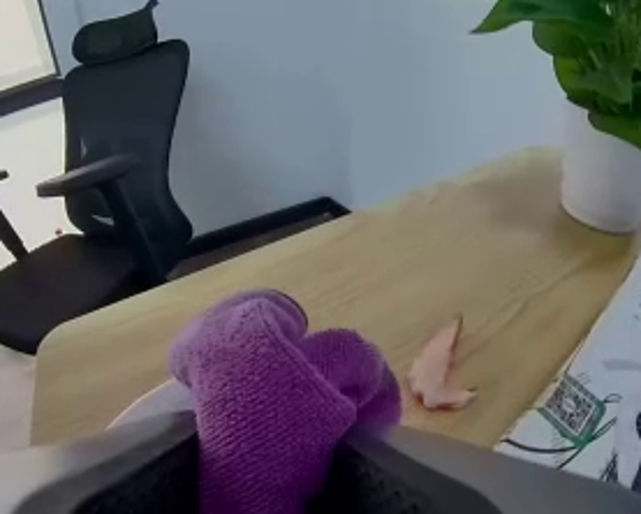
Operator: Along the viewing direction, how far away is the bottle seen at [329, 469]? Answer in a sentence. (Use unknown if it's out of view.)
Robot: unknown
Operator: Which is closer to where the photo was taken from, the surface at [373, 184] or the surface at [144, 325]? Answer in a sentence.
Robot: Between the surface at [373, 184] and the surface at [144, 325], the one more in the foreground is the surface at [144, 325].
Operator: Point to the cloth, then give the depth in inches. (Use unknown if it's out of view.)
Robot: [260, 387], 3.1 inches
